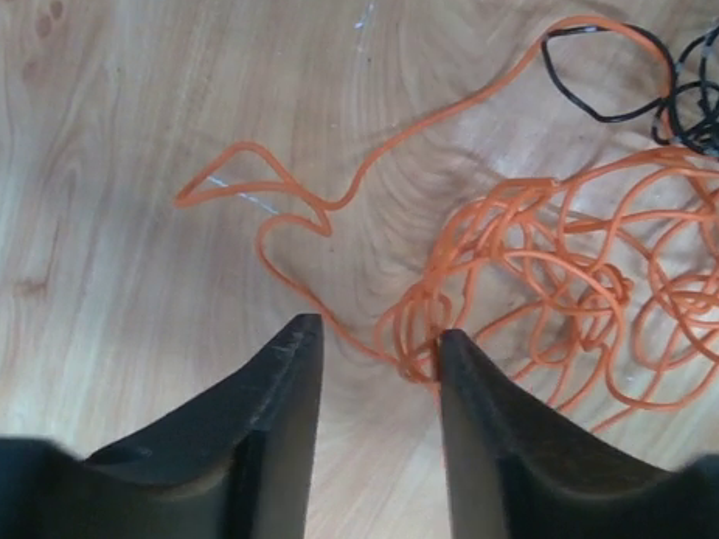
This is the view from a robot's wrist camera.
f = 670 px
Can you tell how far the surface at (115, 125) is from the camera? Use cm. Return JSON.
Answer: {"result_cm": 17.3}
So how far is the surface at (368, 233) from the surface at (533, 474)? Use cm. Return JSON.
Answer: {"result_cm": 12.2}
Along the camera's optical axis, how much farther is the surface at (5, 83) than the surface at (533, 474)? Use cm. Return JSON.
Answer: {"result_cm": 10.2}
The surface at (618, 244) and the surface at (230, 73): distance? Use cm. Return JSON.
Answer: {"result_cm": 11.5}
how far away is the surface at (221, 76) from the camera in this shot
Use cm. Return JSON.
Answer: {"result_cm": 16.8}
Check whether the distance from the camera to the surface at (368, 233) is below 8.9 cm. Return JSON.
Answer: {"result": false}
